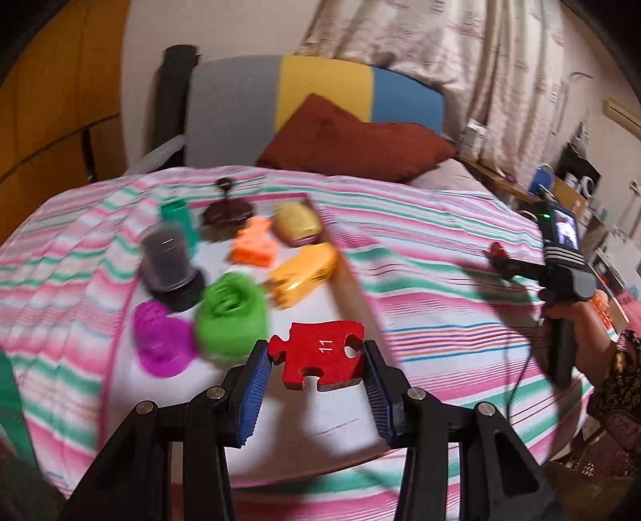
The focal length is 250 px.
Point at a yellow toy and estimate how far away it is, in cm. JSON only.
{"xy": [292, 281], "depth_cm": 19.5}
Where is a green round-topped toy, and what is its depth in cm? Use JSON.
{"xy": [232, 311], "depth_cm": 14.7}
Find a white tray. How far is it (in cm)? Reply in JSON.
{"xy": [308, 433], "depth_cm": 13.2}
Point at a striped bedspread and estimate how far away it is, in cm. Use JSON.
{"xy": [459, 328], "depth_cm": 21.1}
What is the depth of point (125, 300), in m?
0.16
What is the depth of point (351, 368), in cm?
10.3
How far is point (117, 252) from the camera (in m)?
0.22
